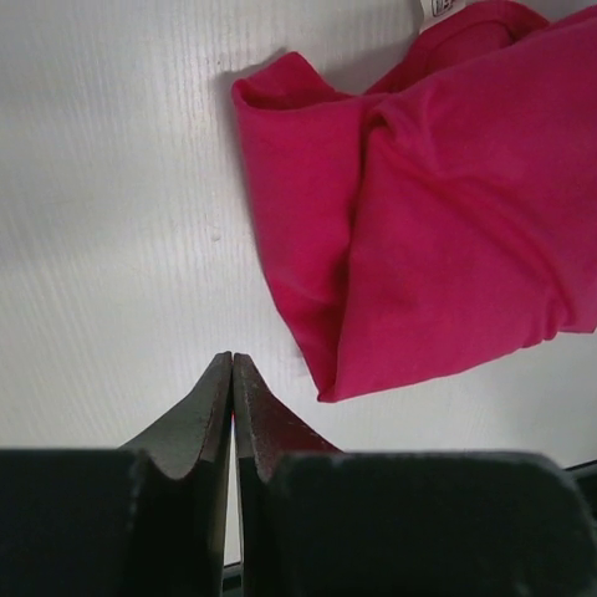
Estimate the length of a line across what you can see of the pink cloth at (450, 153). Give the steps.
Physical size ≈ 17.6 cm
Opposite edges: (422, 34), (498, 356)
Size in the image = sqrt((498 - 422)^2 + (356 - 34)^2) = 331 px
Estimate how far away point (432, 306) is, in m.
0.246
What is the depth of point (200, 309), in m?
0.273
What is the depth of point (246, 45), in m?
0.208
